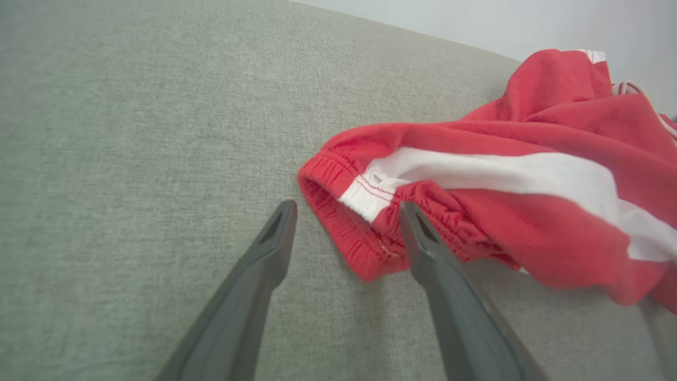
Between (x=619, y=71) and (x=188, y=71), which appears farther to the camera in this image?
(x=619, y=71)

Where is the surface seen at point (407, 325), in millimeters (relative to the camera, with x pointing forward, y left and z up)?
(114, -30, -56)

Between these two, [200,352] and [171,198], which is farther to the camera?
[171,198]

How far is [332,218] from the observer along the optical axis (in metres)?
0.122

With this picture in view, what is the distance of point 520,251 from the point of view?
95 mm

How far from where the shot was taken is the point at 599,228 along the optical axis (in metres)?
0.089

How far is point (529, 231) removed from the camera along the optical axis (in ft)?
0.310

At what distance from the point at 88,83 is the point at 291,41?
139mm

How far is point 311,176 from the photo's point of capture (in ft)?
0.388

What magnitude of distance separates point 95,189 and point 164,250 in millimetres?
42

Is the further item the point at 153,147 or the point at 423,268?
the point at 153,147

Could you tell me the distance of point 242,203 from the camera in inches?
4.66

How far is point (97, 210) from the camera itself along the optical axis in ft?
0.329

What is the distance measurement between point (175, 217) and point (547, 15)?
2.530 ft

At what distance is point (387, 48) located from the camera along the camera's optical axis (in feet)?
0.835

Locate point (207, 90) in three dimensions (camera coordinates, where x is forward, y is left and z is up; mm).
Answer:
(149, 78, 65)

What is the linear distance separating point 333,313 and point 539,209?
89 millimetres
